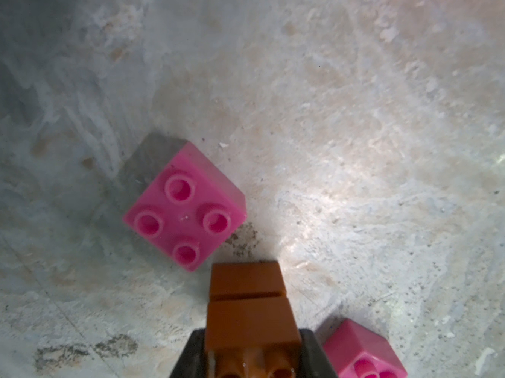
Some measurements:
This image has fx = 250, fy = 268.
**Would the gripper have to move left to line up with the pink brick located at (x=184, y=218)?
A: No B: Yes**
B

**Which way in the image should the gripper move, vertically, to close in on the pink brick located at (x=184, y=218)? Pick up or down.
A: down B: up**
B

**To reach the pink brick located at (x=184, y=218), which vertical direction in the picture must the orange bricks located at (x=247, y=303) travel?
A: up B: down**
A

